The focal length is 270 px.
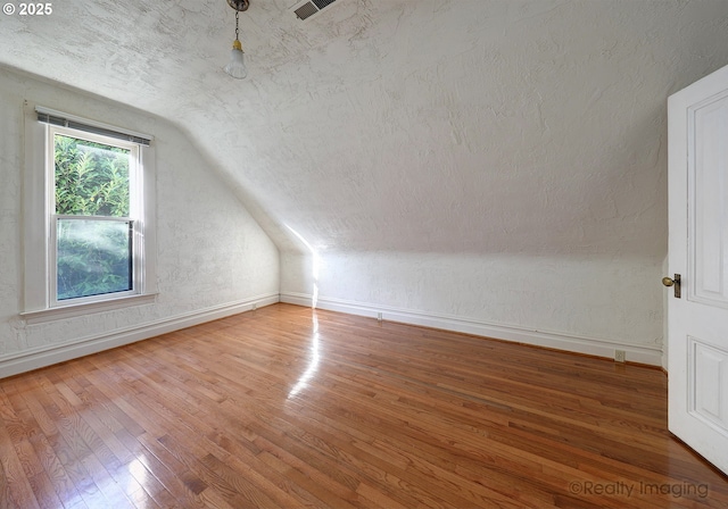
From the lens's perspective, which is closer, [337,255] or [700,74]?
[700,74]

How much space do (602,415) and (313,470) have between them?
186cm

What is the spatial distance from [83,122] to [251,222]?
2102mm

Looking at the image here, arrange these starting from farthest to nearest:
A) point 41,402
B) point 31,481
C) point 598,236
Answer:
point 598,236, point 41,402, point 31,481

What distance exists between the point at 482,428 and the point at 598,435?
66 centimetres

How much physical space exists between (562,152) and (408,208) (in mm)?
1386

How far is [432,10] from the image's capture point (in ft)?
5.18

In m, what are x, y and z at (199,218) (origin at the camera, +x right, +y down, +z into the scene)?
(-2.20, -0.48, 3.64)

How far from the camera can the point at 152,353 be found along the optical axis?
9.07ft

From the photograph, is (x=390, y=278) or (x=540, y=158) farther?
(x=390, y=278)

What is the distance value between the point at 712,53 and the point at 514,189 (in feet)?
3.91

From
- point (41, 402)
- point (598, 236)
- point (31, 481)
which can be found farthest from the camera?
point (598, 236)

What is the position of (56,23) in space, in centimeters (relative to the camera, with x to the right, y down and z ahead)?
(-197, -148, 174)

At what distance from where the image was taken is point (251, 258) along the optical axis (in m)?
4.43

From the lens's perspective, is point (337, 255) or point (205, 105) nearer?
point (205, 105)

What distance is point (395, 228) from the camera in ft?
10.9

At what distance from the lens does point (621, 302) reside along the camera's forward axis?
2576mm

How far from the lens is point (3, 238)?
88.6 inches

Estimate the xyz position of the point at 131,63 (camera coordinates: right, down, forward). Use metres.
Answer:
(-1.83, -1.50, 2.14)

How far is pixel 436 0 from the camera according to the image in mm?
1525

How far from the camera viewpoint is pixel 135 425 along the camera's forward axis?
172 cm

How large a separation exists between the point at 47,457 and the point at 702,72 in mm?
4167

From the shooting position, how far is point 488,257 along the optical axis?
10.4 ft
